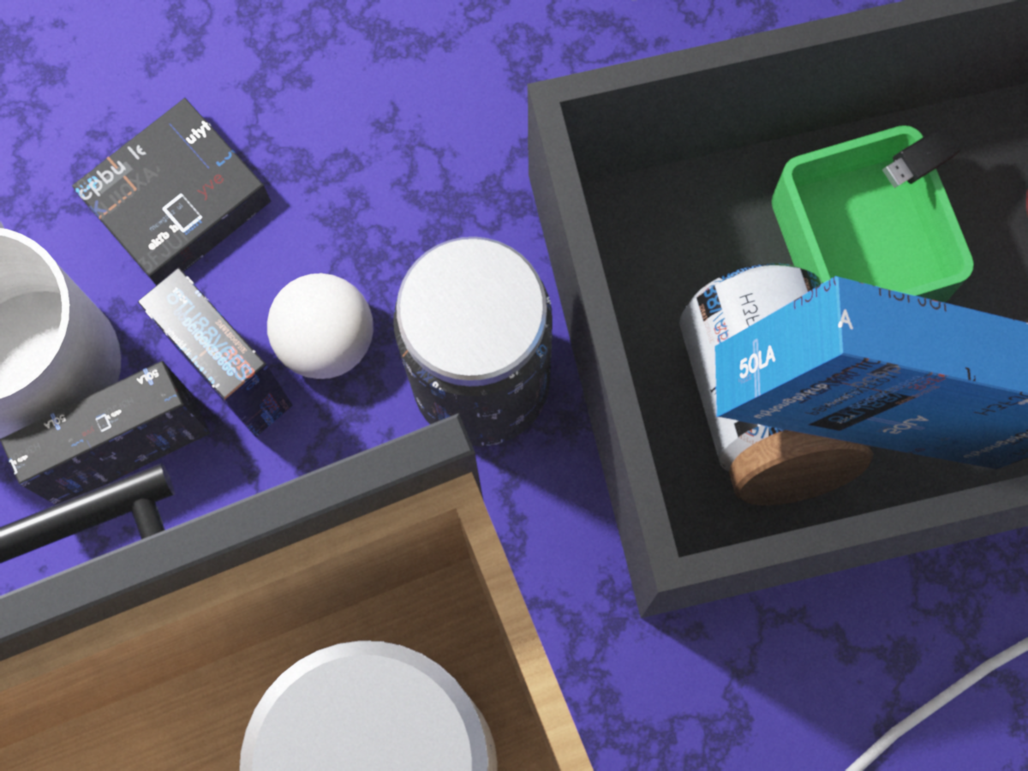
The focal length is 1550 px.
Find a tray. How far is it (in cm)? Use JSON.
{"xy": [871, 219], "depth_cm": 87.2}
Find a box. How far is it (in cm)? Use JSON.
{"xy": [216, 351], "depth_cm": 77.0}
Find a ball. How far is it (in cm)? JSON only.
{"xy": [319, 325], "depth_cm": 80.8}
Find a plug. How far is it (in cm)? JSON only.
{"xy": [921, 158], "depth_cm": 82.5}
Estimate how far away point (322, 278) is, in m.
0.824
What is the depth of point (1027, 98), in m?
0.892
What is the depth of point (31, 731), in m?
0.519
